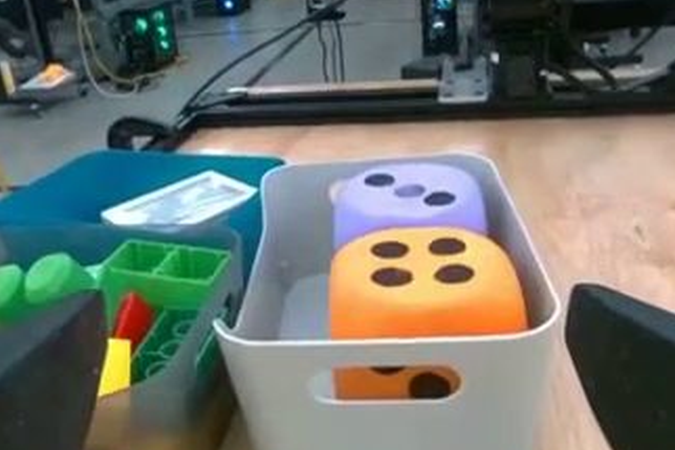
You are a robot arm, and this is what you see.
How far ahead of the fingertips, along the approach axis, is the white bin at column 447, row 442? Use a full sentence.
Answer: The along-axis distance from the fingertips to the white bin at column 447, row 442 works out to 12.6 centimetres.
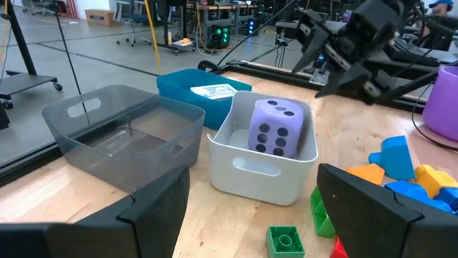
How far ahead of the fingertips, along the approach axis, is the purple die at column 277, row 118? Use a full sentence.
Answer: The along-axis distance from the fingertips to the purple die at column 277, row 118 works out to 24.4 centimetres.
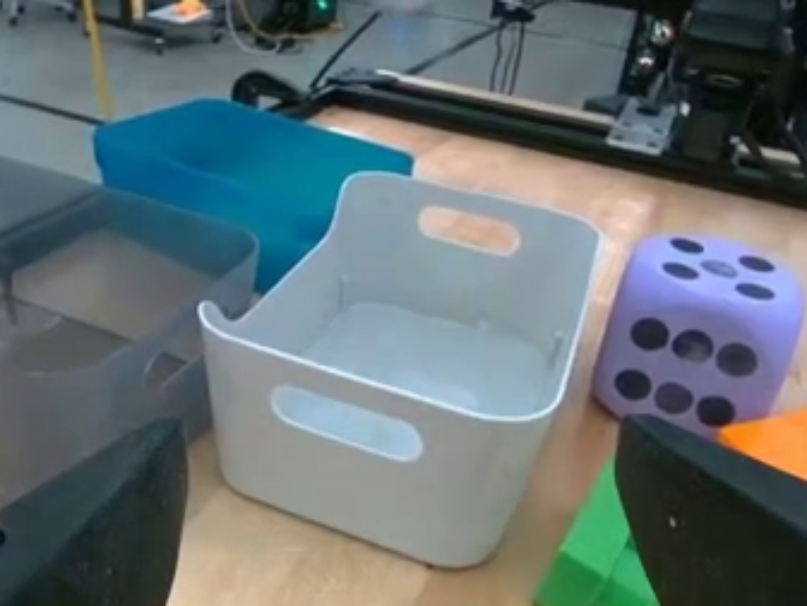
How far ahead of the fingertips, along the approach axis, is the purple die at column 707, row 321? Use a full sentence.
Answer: The along-axis distance from the fingertips to the purple die at column 707, row 321 works out to 23.1 centimetres.
